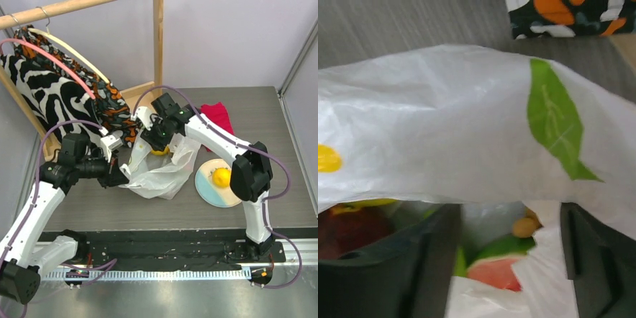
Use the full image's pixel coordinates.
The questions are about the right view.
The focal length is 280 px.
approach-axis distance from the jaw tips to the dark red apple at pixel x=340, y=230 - 1.9 centimeters
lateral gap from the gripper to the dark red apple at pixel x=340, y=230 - Left by 13.1 centimeters
